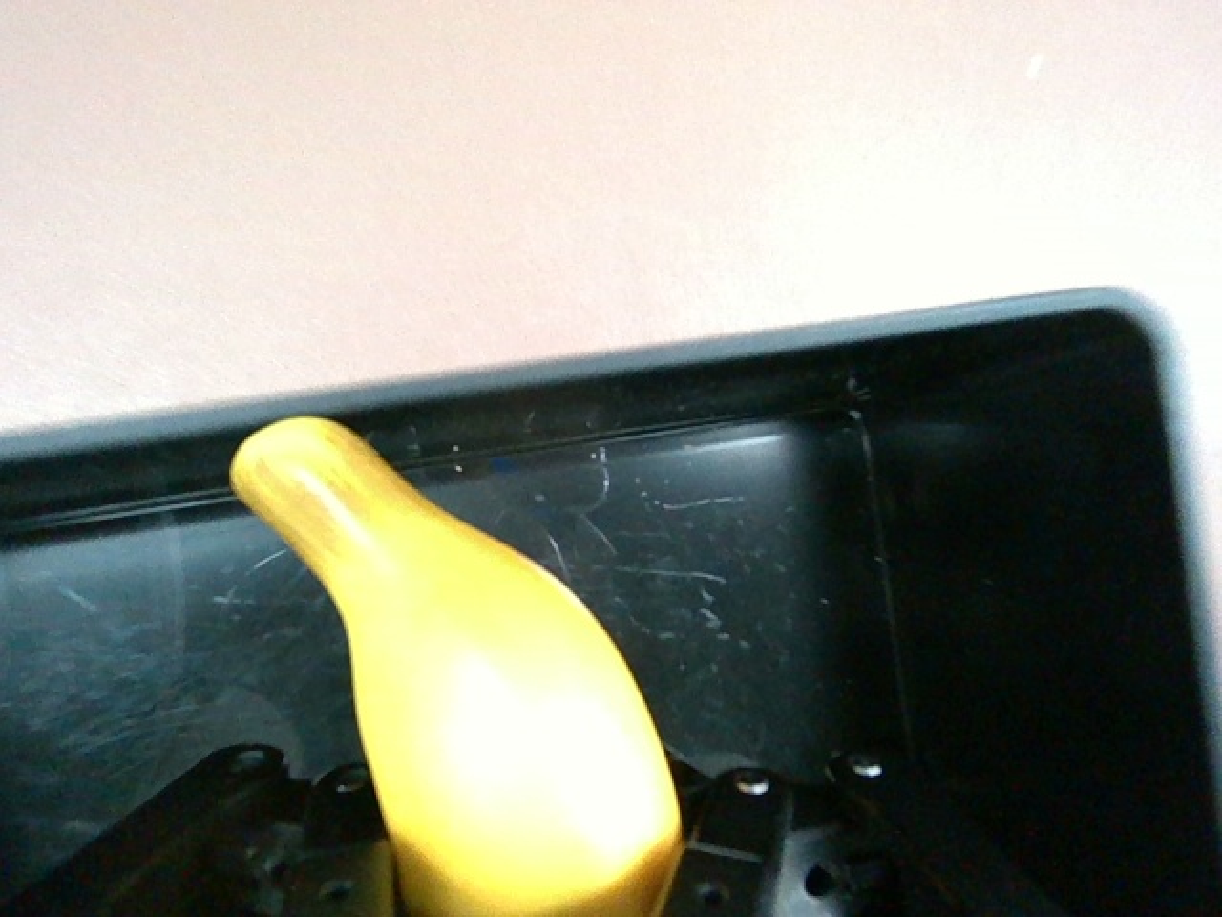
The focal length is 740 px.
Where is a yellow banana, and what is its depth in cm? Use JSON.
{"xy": [510, 744], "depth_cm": 9.9}
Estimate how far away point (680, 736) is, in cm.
21.0
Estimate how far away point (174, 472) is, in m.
0.170
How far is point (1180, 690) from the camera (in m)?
0.143
